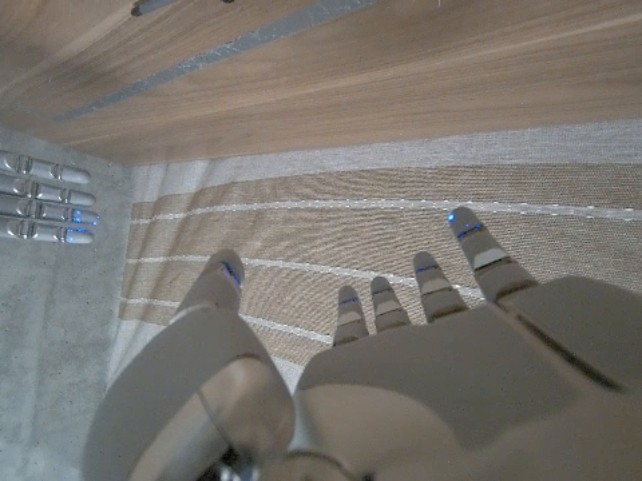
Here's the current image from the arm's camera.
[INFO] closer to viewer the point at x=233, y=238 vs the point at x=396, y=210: The point at x=396, y=210.
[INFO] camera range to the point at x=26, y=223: 0.282 meters.
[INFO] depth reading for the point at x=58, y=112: 0.554 meters.
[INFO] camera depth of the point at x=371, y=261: 0.467 meters.
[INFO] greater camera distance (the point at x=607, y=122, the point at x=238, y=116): The point at x=238, y=116.
